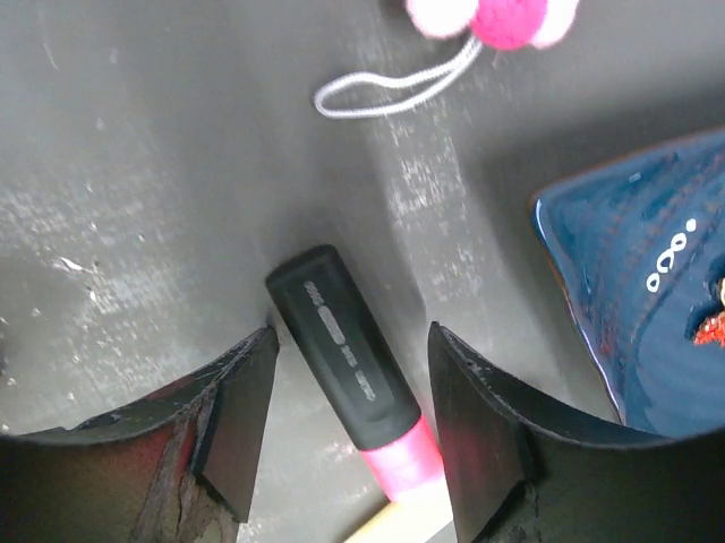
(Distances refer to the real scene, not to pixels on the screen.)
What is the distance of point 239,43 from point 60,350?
4.36 inches

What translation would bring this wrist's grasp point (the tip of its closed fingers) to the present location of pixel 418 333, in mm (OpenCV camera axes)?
(24, 1, 10)

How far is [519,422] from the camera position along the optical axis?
0.07 metres

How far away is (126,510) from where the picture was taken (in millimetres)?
56

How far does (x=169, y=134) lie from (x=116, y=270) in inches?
1.79

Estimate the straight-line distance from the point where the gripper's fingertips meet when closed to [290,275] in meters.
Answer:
0.03

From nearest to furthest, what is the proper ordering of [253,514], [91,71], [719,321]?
[91,71]
[719,321]
[253,514]

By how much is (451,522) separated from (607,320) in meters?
0.12

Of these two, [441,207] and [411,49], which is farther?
[441,207]

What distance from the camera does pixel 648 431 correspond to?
164 millimetres

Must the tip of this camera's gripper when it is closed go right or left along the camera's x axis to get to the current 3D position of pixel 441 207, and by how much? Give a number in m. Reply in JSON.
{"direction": "right", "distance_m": 0.029}

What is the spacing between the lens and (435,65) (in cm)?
12.3

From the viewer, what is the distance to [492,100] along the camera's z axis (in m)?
0.13

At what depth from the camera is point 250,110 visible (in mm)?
122

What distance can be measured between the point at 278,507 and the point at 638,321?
15.8 cm

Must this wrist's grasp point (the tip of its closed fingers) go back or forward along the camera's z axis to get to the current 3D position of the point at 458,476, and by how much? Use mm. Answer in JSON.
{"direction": "back", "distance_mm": 42}

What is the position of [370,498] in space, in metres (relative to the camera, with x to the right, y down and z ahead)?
(0.004, 0.096, 0.191)

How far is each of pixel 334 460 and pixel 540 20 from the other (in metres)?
0.16

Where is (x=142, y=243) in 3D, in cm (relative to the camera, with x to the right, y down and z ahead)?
(-6.6, -0.9, 13.2)

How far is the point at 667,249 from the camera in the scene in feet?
0.47

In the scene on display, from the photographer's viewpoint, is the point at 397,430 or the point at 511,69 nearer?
the point at 511,69

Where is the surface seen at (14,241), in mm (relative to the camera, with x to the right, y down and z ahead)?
(-100, -10, 127)

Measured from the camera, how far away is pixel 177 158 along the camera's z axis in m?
0.12

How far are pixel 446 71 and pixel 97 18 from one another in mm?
90

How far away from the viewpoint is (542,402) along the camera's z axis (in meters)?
0.09

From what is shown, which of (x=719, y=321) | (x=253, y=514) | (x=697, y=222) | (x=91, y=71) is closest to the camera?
(x=91, y=71)
